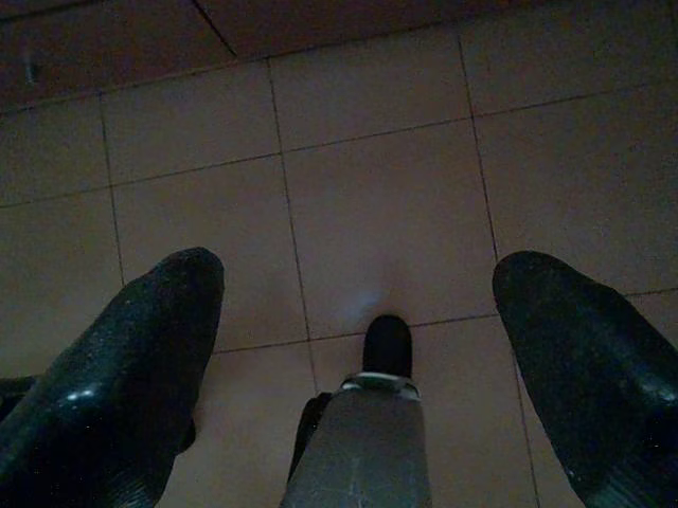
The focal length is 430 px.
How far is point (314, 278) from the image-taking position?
647mm

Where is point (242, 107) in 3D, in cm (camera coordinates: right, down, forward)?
(-15.1, -22.0, 66.6)

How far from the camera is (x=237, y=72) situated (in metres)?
0.67

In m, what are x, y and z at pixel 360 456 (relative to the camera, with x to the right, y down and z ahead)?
(0.009, 0.091, 0.187)

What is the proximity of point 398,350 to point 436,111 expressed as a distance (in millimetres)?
350

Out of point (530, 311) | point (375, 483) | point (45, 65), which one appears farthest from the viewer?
point (45, 65)

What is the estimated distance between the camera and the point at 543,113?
0.61m

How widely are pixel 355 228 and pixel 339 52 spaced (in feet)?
0.88

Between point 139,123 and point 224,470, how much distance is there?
1.839 ft

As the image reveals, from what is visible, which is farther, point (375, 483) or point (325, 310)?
point (325, 310)

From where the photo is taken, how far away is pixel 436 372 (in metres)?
0.62

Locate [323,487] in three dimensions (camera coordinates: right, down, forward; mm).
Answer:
(-6, 91, 163)

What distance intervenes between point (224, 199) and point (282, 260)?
133 millimetres

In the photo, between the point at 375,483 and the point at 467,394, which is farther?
the point at 467,394

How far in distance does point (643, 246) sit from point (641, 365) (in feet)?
2.14

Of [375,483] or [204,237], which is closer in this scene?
[375,483]

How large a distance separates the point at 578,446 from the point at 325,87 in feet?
2.12

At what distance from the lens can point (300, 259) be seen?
0.65m

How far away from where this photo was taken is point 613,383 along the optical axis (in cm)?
6.0

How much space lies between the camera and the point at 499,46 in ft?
2.02

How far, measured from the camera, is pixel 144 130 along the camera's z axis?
26.92 inches

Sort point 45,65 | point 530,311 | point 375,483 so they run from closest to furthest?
1. point 530,311
2. point 375,483
3. point 45,65

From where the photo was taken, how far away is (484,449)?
60.3cm
